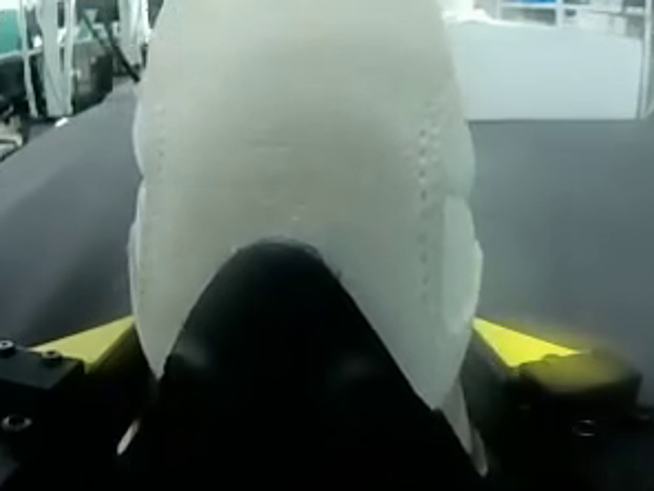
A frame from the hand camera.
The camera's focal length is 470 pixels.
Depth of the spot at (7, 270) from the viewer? 0.180 metres
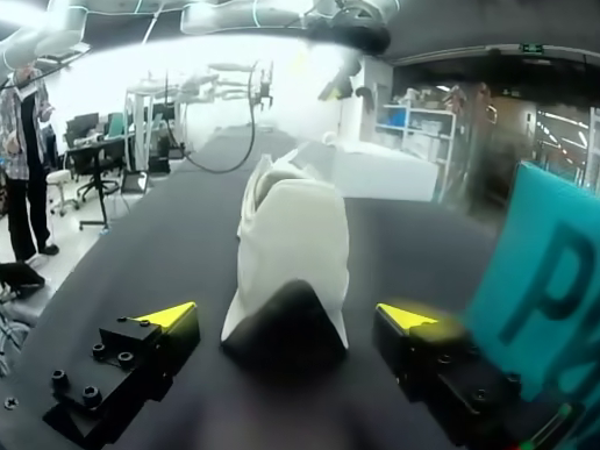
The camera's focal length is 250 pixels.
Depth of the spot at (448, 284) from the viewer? 0.249 metres
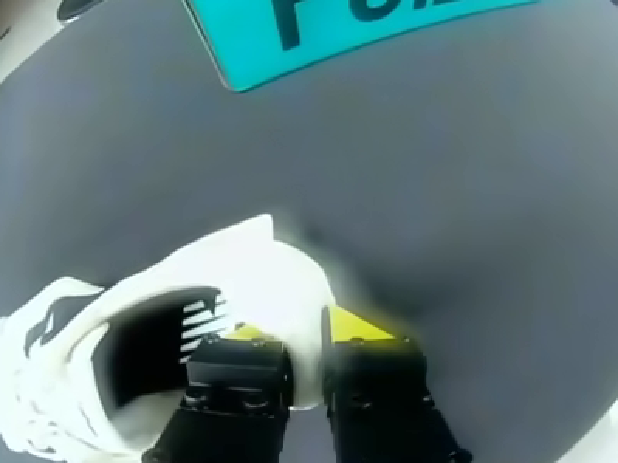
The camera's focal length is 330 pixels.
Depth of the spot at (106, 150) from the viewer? 0.248 metres
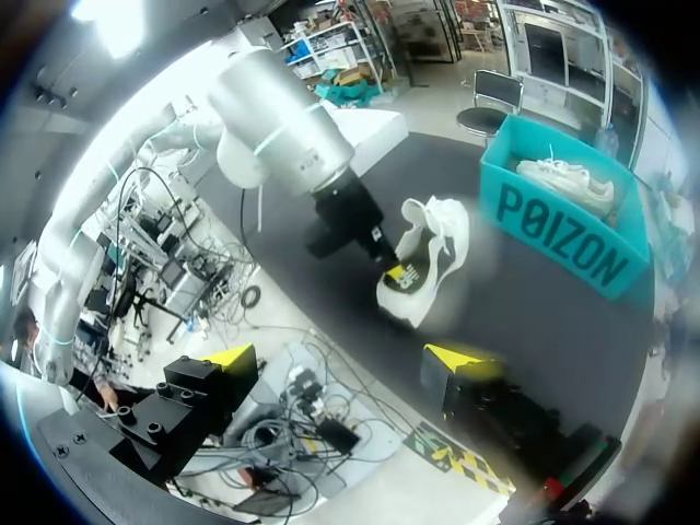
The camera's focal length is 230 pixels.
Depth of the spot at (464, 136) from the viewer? 1.740 metres
